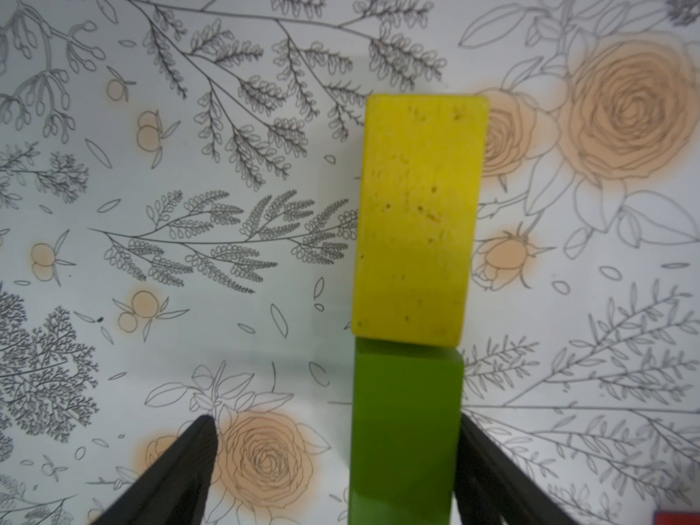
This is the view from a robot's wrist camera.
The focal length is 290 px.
quick check: the surface at (x=583, y=425) or the yellow block at (x=418, y=218) closer to cam?
The yellow block at (x=418, y=218).
Depth-wise, which is further back, the surface at (x=44, y=325) or the green block at (x=404, y=431)?
The surface at (x=44, y=325).
Looking at this photo, what's the depth of the surface at (x=200, y=80)?
101 mm.
